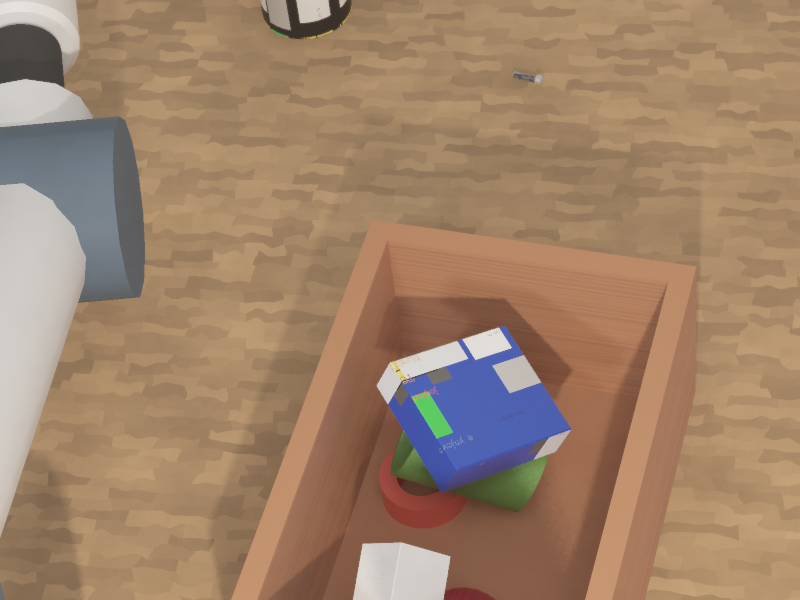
viewer distance to the surface at 301,554	1.37 metres
viewer distance to the box @ 473,408	1.37 metres
viewer distance to the surface at 607,572	1.28 metres
viewer distance to the surface at 408,481	1.48 metres
viewer distance to the surface at 546,479	1.47 metres
viewer distance to the surface at 531,476	1.41 metres
the surface at 203,547 depth from viewpoint	1.46 metres
sensor-to-surface at 13,91 distance	1.36 metres
